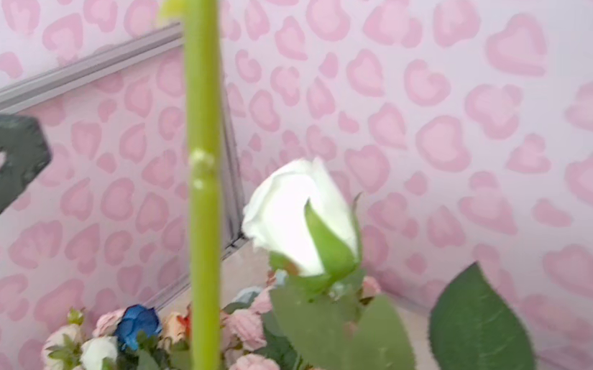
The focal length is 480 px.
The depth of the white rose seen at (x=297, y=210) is 229mm.
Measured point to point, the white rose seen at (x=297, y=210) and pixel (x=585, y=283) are 520mm apart.
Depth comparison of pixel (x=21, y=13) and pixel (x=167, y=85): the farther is pixel (x=167, y=85).
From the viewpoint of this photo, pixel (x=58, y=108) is 660mm away.
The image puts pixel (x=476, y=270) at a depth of 277mm.
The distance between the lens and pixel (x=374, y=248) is 810mm.
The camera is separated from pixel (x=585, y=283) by 630mm.
